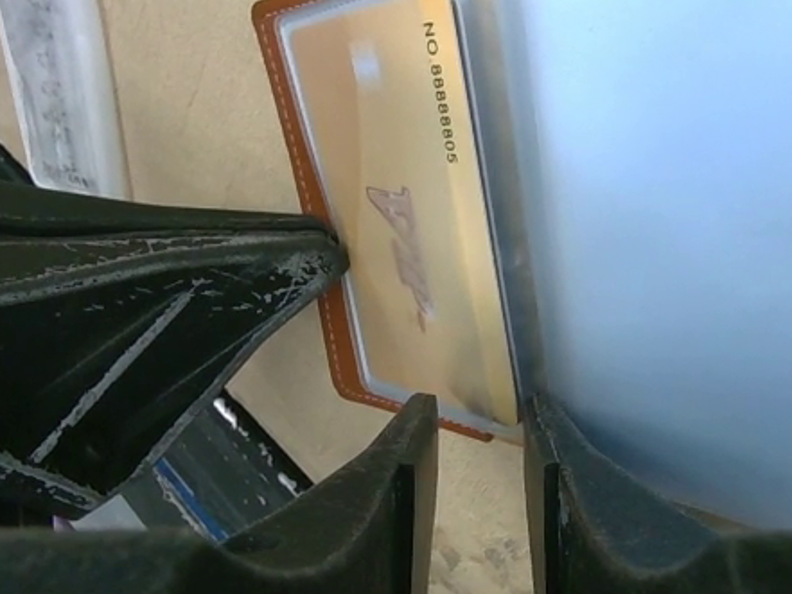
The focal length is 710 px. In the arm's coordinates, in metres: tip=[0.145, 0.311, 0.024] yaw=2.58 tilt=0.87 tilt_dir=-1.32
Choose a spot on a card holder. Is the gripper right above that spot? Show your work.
Card holder: pixel (710, 72)
Spot straight below the gripper: (508, 392)
Offset right in the picture ≈ 0.041 m
Offset up in the picture ≈ 0.067 m
Picture right, in the arm's axes = (cos(yaw), sin(yaw)) = (cos(2.58), sin(2.58)) = (-0.846, 0.533)
Picture up, in the arm's axes = (-sin(yaw), cos(yaw)) = (-0.533, -0.846)
Move = offset right * picture right + offset up * picture up = 0.041 * (-0.846, 0.533) + 0.067 * (-0.533, -0.846) = (-0.070, -0.035) m
Target = tip + move = (0.145, 0.311) + (-0.070, -0.035) = (0.075, 0.276) m
Length of the move = sqrt((-0.070)^2 + (-0.035)^2) = 0.078 m
Lined up (within 0.02 m)? 0.078 >= 0.02, so no
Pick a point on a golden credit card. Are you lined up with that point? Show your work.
Golden credit card: pixel (378, 72)
Spot straight below the gripper: (508, 392)
Offset right in the picture ≈ -0.030 m
Offset up in the picture ≈ 0.068 m
Picture right, in the arm's axes = (cos(yaw), sin(yaw)) = (cos(2.58), sin(2.58)) = (-0.846, 0.533)
Picture up, in the arm's axes = (-sin(yaw), cos(yaw)) = (-0.533, -0.846)
Move = offset right * picture right + offset up * picture up = -0.030 * (-0.846, 0.533) + 0.068 * (-0.533, -0.846) = (-0.011, -0.074) m
Target = tip + move = (0.145, 0.311) + (-0.011, -0.074) = (0.134, 0.237) m
Length of the move = sqrt((-0.011)^2 + (-0.074)^2) = 0.075 m
Lined up (within 0.02 m)? 0.075 >= 0.02, so no
